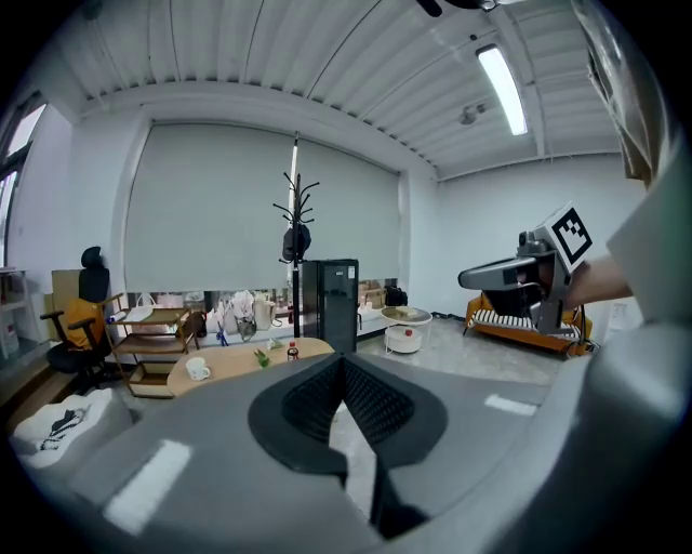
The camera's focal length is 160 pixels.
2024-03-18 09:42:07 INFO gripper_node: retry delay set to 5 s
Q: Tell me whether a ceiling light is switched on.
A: Yes, it's on.
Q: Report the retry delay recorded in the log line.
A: The retry delay was set to 5 s.
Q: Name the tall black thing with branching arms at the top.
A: A coat rack.
Q: the depth at the point at (393, 192)? (in feet) Number only.
A: 8.1
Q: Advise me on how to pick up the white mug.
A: Grip its handle and keep it upright.
Q: Is the camera closer to the point at (307, 241) than to the point at (463, 300)? (yes/no)
A: yes
Q: Which one's nearer, the point at (195, 295) or the table @ (233, 366)?
A: table @ (233, 366)
Q: Compute the depth of the point at (418, 224) in camera coordinates. (in feet) Number only.
A: 8.3
